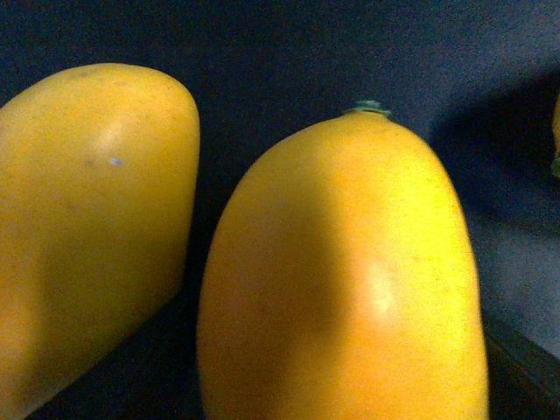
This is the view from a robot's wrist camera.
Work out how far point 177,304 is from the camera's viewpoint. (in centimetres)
Somewhere near 8.1 centimetres.
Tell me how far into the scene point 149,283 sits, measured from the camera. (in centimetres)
The depth is 8.3 centimetres.
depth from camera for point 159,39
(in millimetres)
About 119 millimetres from the camera.
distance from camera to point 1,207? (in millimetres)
I'd estimate 72 millimetres.
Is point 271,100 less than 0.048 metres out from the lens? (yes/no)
no
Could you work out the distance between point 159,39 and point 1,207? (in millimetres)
Around 77 millimetres, point to point.
